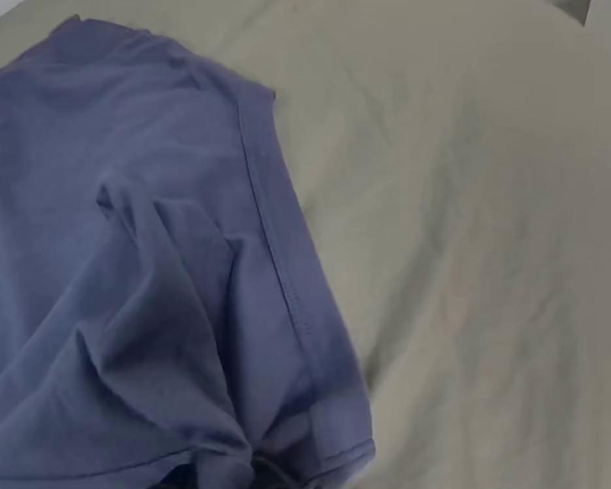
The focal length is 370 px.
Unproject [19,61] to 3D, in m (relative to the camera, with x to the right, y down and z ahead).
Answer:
(-0.232, -0.177, 0.237)

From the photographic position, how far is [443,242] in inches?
5.95

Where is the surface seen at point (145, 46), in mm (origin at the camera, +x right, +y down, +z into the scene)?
(-110, -156, 243)

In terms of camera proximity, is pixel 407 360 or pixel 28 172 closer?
pixel 407 360

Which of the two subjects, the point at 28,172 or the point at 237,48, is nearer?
the point at 28,172

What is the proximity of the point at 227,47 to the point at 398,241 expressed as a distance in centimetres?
18.8

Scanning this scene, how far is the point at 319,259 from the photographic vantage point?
0.493 ft

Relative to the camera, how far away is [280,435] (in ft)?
0.383

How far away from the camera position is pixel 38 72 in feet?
0.734

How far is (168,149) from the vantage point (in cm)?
18.4

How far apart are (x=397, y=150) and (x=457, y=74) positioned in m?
0.086

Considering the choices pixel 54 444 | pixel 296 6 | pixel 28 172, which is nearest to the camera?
pixel 54 444

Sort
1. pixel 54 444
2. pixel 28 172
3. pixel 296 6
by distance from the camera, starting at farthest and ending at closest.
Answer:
pixel 296 6 → pixel 28 172 → pixel 54 444

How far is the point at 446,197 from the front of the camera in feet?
0.533

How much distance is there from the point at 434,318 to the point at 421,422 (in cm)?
3.8

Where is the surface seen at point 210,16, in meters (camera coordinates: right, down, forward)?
(-0.068, -0.197, 0.278)

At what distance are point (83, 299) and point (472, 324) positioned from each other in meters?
0.154

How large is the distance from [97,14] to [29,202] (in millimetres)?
316

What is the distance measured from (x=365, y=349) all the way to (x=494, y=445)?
6.0cm

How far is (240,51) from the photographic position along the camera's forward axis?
0.781ft

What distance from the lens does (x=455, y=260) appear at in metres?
0.147

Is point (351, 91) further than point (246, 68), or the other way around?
point (246, 68)

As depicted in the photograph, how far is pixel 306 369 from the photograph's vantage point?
0.129m
